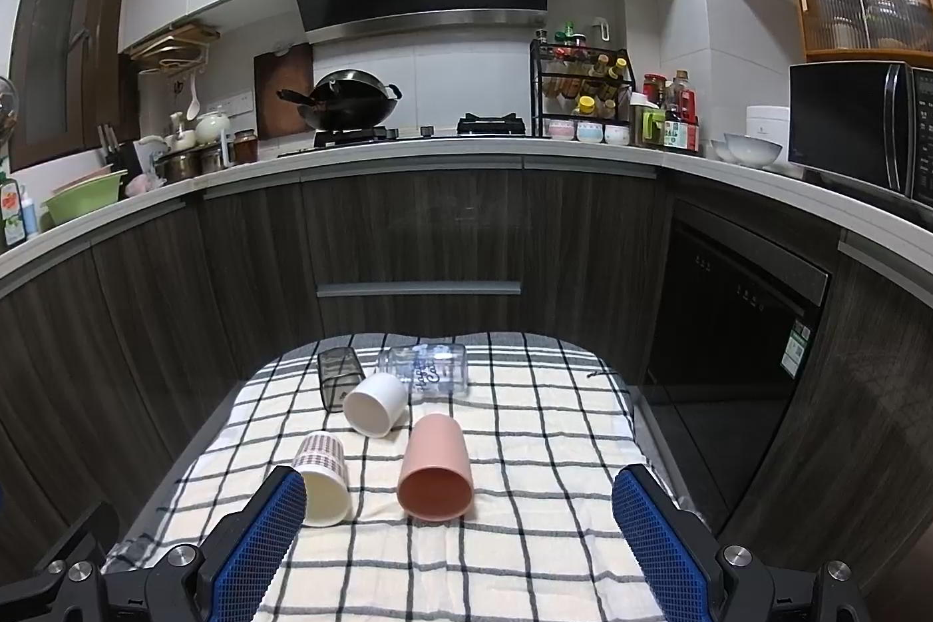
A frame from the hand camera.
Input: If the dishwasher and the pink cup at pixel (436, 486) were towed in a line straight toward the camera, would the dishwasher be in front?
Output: no
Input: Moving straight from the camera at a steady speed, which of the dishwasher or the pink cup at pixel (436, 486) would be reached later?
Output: the dishwasher
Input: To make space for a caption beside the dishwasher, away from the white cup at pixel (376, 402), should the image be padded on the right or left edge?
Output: right
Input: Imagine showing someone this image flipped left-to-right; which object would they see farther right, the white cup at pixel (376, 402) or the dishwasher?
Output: the white cup
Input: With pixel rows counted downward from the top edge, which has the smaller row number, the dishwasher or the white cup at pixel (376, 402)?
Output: the dishwasher
